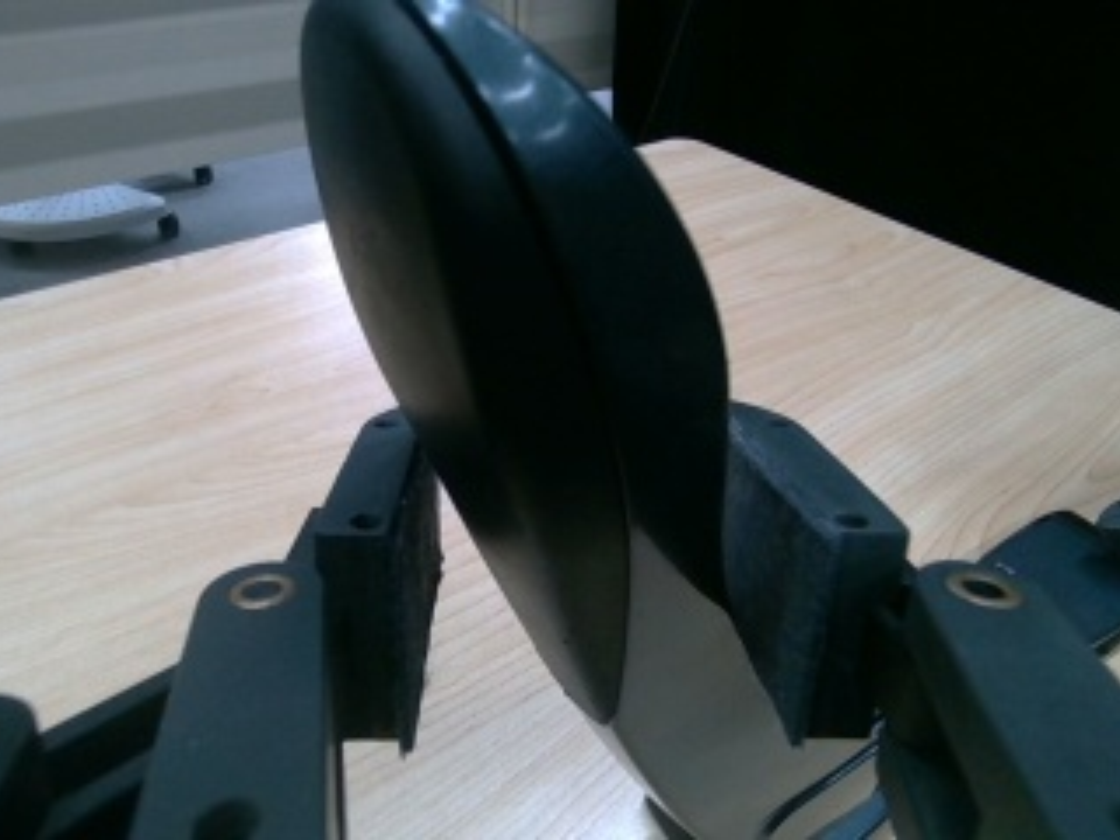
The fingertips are 16.6 cm off the table.
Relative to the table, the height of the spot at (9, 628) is 0.0 cm.
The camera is 24.2 cm above the table.
